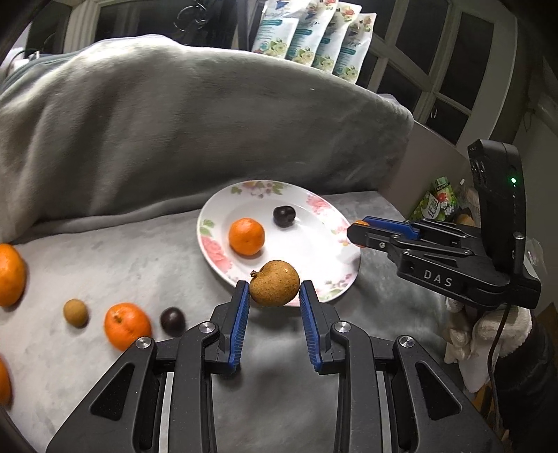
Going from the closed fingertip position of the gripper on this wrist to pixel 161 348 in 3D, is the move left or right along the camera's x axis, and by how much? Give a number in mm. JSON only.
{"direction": "left", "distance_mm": 45}

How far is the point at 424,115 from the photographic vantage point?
4.328 feet

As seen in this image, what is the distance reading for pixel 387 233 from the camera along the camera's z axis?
16.1 centimetres

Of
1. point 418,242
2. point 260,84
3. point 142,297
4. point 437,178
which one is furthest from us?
point 437,178

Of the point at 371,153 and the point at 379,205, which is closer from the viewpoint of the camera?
the point at 371,153

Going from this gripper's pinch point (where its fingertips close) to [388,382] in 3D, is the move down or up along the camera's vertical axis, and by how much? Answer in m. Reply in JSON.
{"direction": "down", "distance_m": 0.024}

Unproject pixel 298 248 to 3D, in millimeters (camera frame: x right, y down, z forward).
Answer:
(27, 20, 247)

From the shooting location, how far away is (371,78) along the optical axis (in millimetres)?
1007

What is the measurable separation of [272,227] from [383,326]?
0.576 feet

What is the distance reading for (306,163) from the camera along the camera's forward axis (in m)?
0.299

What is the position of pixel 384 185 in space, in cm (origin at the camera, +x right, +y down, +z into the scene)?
(24.7, -10.4, 43.3)

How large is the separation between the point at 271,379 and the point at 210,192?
225mm

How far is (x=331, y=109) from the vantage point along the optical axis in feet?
0.809

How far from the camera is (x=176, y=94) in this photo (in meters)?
0.154

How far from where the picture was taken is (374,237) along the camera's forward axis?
0.541 feet

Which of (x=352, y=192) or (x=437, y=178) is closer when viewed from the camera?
(x=352, y=192)

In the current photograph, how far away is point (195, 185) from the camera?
248 millimetres

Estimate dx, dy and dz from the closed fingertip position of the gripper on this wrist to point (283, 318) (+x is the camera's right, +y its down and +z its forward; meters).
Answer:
(0.008, 0.044, 0.054)

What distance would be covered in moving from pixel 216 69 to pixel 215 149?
9.1 centimetres

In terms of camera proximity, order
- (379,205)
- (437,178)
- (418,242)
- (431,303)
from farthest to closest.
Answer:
(437,178) → (379,205) → (431,303) → (418,242)

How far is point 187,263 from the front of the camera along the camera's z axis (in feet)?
0.658

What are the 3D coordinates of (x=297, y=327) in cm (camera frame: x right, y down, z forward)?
(2.1, 8.7, 18.0)

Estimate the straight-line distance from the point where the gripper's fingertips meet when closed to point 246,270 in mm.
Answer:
78

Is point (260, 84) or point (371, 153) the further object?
point (371, 153)

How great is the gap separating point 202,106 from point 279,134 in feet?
0.343

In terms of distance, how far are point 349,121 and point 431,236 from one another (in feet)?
0.664
